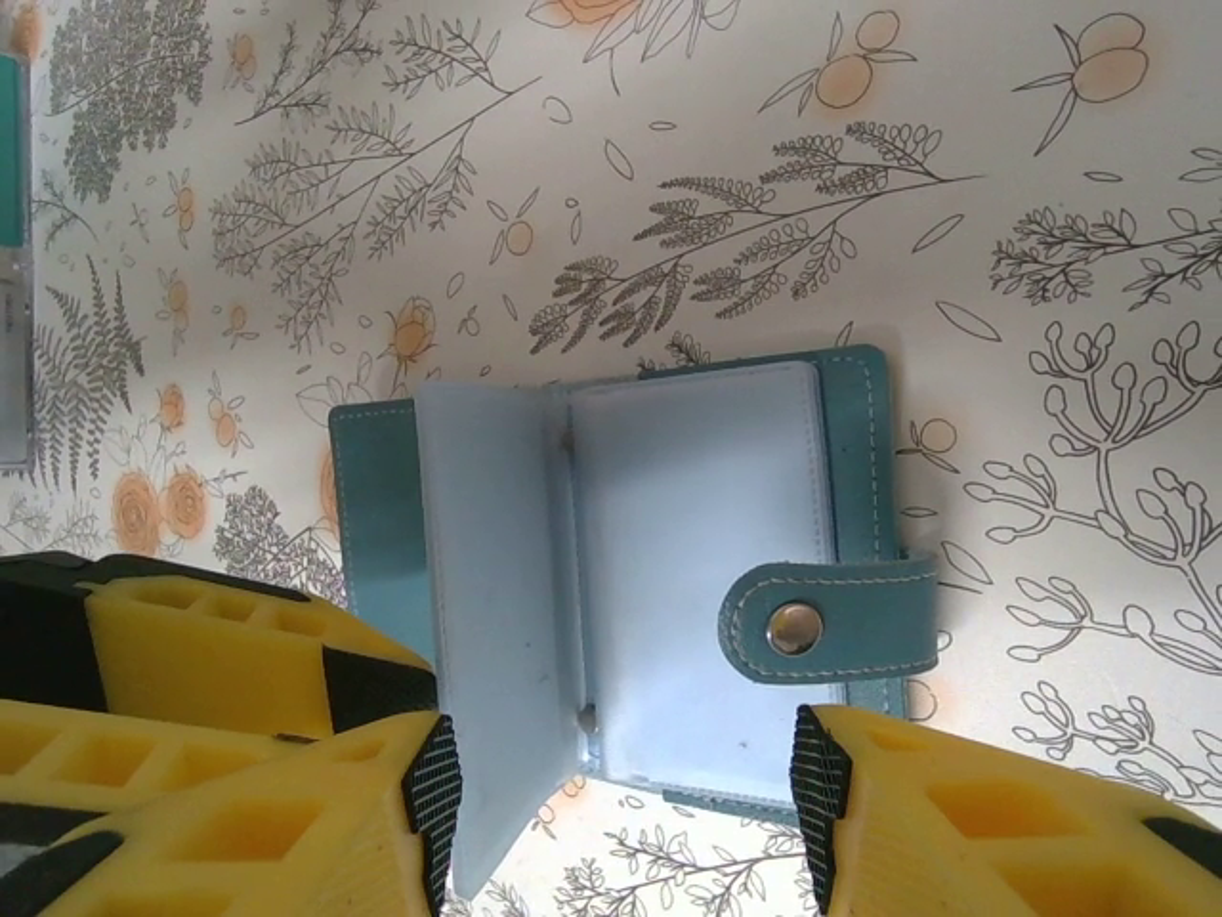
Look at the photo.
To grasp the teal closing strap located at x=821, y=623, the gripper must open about 2 cm.
